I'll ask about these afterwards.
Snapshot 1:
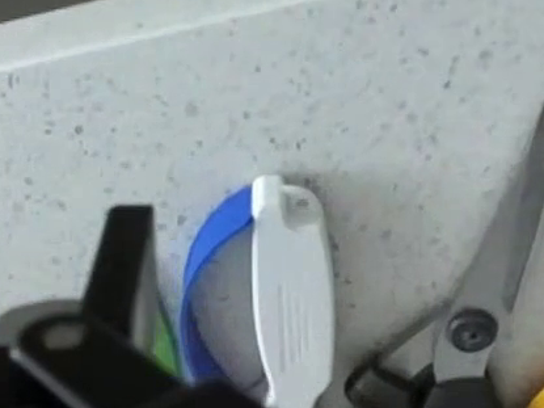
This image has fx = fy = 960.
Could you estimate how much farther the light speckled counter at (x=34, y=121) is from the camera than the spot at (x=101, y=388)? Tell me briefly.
Something like 9.0 in.
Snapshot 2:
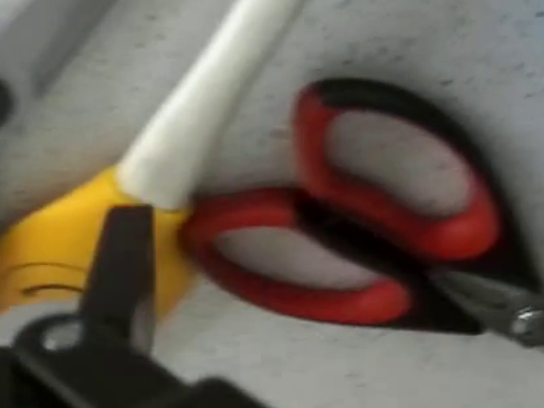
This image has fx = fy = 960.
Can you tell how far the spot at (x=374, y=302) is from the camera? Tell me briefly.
Close to 12.2 in.
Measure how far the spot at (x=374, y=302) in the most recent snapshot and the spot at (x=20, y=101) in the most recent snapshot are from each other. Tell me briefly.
Close to 5.1 in.
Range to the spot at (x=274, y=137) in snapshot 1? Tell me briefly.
Somewhere near 13.2 in.
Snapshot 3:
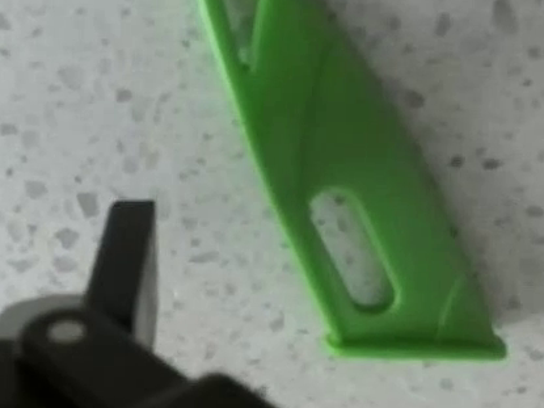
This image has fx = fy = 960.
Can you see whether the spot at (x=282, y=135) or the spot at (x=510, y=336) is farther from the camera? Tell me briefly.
I think the spot at (x=510, y=336).
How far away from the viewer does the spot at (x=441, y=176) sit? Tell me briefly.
I'd say 6.5 in.
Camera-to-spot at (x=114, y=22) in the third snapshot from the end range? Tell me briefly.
Around 12.7 in.
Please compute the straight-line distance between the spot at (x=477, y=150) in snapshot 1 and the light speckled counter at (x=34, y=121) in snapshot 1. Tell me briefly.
About 6.1 in apart.
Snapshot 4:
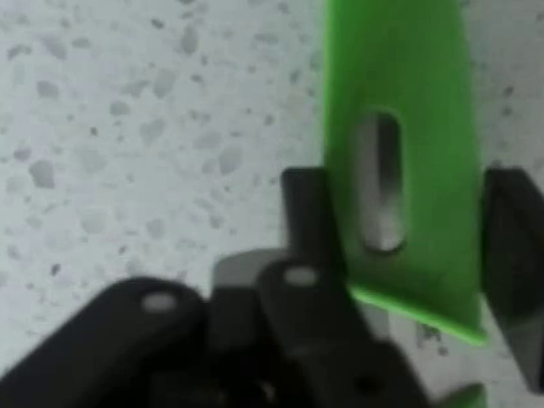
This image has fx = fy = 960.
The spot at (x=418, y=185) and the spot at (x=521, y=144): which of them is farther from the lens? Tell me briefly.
The spot at (x=521, y=144) sits farther back.
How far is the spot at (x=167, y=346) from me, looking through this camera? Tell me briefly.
I'd estimate 4.5 in.
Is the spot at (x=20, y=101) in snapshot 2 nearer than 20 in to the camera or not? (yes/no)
yes
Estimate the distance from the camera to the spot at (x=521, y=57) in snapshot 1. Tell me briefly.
It's roughly 12.4 in from the lens.
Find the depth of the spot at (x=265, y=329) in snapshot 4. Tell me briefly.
It's 4.7 in away.
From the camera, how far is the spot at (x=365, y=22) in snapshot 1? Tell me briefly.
It's roughly 12.1 in from the lens.
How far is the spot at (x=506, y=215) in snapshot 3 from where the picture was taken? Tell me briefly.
Estimated at 6.7 in.
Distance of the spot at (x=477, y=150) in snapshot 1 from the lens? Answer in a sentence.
The camera is 13.3 in from the spot at (x=477, y=150) in snapshot 1.
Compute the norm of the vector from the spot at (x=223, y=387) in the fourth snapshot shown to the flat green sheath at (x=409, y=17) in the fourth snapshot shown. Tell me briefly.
Somewhere around 2.6 in.
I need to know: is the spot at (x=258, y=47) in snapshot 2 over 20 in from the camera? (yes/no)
no
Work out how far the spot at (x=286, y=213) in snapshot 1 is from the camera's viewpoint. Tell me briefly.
It's 13.4 in away.
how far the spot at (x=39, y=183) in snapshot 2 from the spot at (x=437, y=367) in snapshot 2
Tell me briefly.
Estimated: 6.5 in.
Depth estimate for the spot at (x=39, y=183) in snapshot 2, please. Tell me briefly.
Looks like 11.3 in.
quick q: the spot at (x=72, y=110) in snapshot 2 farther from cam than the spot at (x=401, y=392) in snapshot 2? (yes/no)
no
